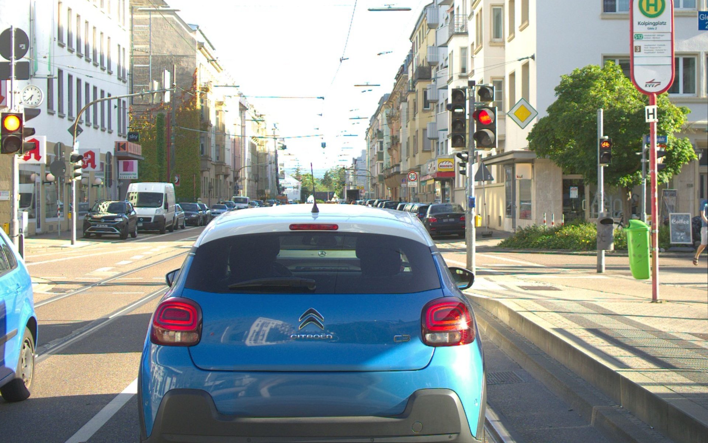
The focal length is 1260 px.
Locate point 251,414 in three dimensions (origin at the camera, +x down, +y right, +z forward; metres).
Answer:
(0.88, -0.45, 5.71)

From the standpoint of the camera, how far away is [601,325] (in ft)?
40.0

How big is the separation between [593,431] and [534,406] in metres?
1.13

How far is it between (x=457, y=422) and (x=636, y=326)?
22.8ft

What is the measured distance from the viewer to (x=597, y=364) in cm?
954

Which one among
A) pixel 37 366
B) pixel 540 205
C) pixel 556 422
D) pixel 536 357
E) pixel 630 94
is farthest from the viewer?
pixel 540 205

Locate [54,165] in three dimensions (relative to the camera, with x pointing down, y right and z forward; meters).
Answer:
(-2.13, -12.50, 53.14)

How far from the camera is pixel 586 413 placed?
29.0ft

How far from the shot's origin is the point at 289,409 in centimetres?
577

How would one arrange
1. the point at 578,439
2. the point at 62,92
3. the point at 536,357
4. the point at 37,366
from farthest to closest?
the point at 62,92, the point at 536,357, the point at 37,366, the point at 578,439

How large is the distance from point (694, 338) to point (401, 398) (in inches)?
252

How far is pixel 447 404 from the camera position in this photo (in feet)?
18.8

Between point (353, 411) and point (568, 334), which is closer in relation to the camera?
point (353, 411)

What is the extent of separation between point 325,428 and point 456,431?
595 mm

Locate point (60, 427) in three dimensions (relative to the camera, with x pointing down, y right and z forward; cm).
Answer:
(139, -194, 842)

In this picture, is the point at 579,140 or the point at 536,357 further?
the point at 579,140

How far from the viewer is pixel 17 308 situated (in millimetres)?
8831

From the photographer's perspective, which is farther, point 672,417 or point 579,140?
point 579,140

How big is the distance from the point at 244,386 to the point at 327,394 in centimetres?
38

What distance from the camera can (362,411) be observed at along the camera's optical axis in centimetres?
575

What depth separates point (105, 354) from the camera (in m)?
12.5

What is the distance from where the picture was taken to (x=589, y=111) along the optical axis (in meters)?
38.5

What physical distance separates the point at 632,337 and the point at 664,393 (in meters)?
3.30
